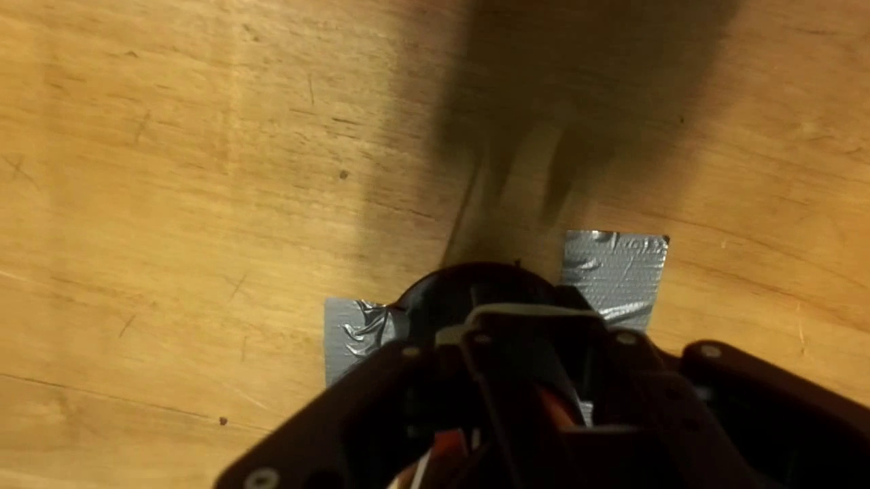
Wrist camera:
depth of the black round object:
0.242 m
